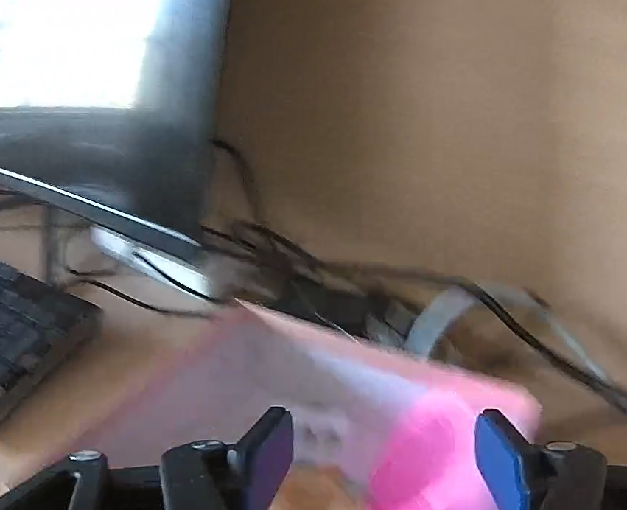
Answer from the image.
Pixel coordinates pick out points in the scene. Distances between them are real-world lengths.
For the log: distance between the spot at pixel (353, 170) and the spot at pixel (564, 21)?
Around 19.9 cm.

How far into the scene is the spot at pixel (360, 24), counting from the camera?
It's about 39.1 cm away.

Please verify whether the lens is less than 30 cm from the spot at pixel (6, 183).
No.

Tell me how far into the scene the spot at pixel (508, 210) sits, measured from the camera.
36.8 cm.

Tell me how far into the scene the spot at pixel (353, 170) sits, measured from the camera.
Depth: 43.5 cm.

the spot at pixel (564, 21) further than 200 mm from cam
Yes.

